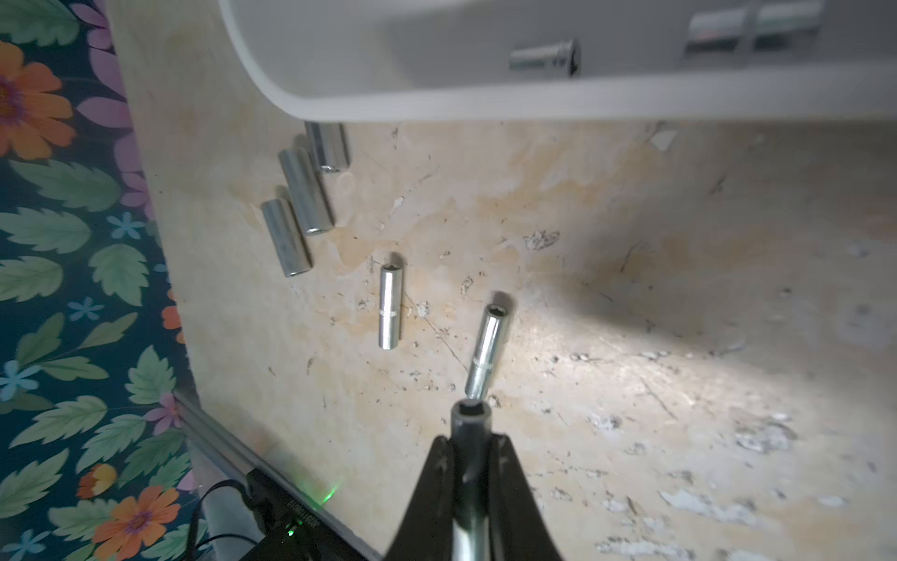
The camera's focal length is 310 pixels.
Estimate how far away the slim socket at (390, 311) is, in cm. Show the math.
True size: about 5.0 cm
Edge pixels: (389, 349), (392, 264)
Size in the image = sqrt((392 - 389)^2 + (349 - 264)^2) = 85 px
Distance = focal length * true size / size in the image = 310 * 5.0 / 85 = 18.2 cm
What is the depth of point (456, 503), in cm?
7.9
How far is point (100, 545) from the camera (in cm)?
42.0
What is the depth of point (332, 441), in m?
0.259
